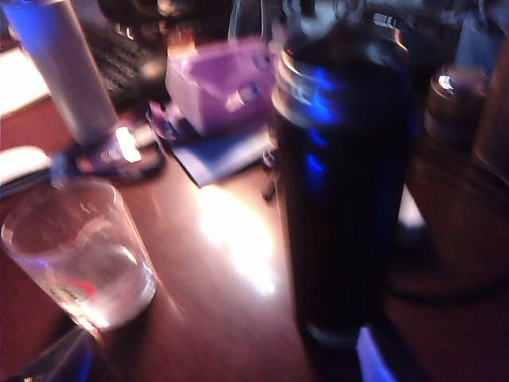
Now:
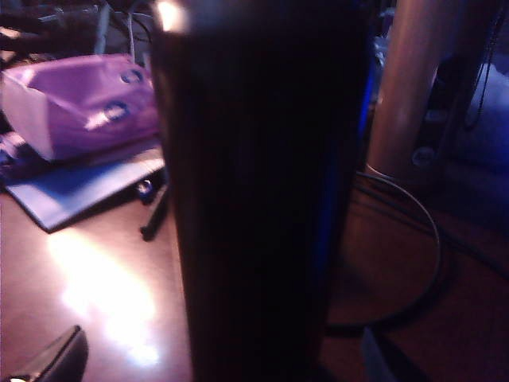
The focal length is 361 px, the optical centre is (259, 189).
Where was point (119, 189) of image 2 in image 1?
[249, 159]
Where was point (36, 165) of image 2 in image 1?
[191, 136]
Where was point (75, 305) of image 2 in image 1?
[218, 245]
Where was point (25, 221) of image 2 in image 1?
[184, 177]
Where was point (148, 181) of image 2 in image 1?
[271, 156]
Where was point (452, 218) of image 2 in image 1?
out of view
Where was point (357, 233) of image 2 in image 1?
[447, 216]
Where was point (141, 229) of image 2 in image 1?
[264, 196]
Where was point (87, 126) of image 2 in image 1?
[226, 106]
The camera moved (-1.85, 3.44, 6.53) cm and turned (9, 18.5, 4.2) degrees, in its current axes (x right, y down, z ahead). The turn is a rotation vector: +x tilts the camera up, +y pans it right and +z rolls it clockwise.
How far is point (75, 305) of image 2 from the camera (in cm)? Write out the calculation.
In image 1: (218, 245)
Lens distortion: small
Without the rotation = (218, 245) rotated by (-9, -18.5, -4.2) degrees = (93, 322)
Disparity in x = 93 - 75 = 18 px
Pixels from centre = 93 - 259 = -166 px
Depth = (focal length * move right - pixels from centre * move ahead) / disparity = (361 * (-1.85) - (-166) * 6.53) / 18 = (-667.85 - (-1083.98)) / 18 = 416.13 / 18 = 23.1 cm
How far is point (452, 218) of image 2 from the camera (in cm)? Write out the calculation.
In image 1: out of view, so can't triangulate
Estimated depth: about 31.5 cm
